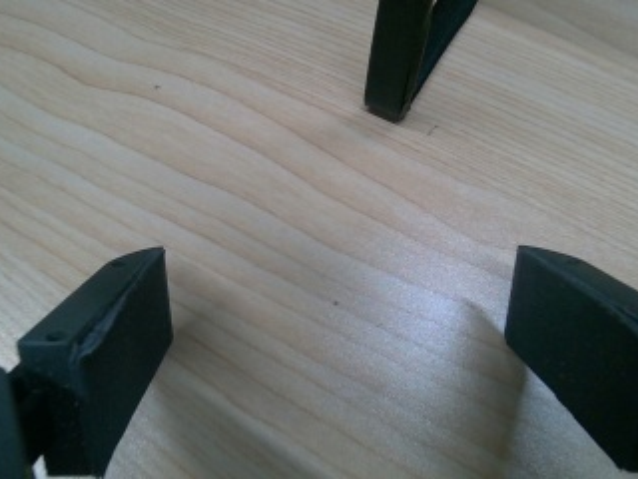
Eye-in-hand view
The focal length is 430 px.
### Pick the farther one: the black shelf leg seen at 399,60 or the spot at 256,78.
The spot at 256,78

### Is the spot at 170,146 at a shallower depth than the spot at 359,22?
Yes

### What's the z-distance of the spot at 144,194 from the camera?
99mm

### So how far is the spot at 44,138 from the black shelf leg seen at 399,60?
88mm

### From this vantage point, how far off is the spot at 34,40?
121mm

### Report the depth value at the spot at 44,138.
105mm

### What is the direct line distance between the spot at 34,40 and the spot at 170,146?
60mm

